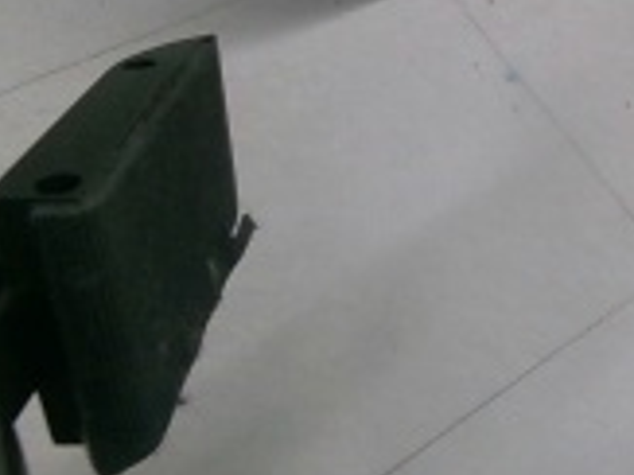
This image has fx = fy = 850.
[request] The point at (390, 146) is less than 8.1 inches from camera, true? (Y/N)
[reply] Y
[request] What depth would a depth sensor at the camera report for the point at (616, 325)? Answer in a sentence.
[reply] The range from the camera to the point at (616, 325) is 5.7 inches.
[request] How far off is the point at (114, 352) from whoever took this picture? Answer in a sentence.
[reply] Looking through the camera, the point at (114, 352) is about 3.2 inches away.
[request] Quick one: depth of the point at (425, 449)? Answer in a sentence.
[reply] In this image, the depth of the point at (425, 449) is roughly 5.4 inches.
